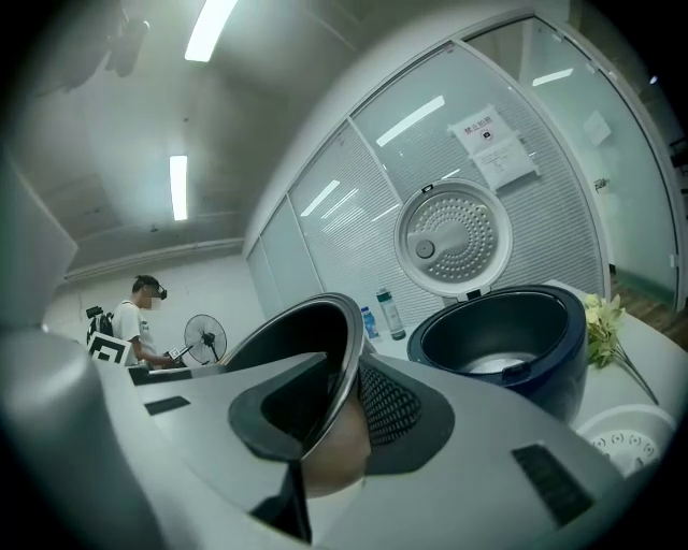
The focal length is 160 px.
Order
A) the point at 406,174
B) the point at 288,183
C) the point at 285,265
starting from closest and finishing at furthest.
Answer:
the point at 406,174 < the point at 288,183 < the point at 285,265

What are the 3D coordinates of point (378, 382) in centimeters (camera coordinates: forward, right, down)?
(8.0, 2.1, 6.1)

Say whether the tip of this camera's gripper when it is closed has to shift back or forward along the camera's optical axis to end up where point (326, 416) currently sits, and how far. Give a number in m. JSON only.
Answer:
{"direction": "back", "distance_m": 0.023}

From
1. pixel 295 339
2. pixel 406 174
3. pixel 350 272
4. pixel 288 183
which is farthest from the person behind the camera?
pixel 288 183

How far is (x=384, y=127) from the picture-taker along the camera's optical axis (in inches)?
36.15

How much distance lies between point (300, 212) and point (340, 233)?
627 mm

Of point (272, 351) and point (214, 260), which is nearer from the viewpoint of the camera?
point (272, 351)

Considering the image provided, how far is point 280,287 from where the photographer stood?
7.797 ft

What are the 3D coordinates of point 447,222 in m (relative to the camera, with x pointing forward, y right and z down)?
(0.323, 0.241, -0.117)

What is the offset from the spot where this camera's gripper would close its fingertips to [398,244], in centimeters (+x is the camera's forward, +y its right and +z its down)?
(27.5, 14.5, -12.6)

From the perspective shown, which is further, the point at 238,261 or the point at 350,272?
the point at 238,261

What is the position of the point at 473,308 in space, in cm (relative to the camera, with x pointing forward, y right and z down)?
(28.4, 27.9, 7.4)

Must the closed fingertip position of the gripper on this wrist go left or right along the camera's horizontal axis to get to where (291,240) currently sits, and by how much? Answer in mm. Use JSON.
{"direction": "left", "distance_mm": 602}

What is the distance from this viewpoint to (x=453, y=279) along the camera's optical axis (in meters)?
0.329

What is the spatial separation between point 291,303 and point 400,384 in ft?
7.622

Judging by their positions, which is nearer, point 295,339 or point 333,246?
point 295,339

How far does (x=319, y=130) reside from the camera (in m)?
1.279

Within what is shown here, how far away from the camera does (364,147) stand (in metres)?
1.062

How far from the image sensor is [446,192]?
0.312 metres

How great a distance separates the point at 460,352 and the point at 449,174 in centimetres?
97.6

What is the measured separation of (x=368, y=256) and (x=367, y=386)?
47.80 inches

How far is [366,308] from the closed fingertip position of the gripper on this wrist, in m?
0.717

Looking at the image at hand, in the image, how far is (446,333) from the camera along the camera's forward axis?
29.1 centimetres

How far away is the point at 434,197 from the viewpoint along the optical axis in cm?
32.9

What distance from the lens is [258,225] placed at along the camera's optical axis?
2409 mm

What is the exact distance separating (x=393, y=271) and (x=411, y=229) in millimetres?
817

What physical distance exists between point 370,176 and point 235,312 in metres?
3.230
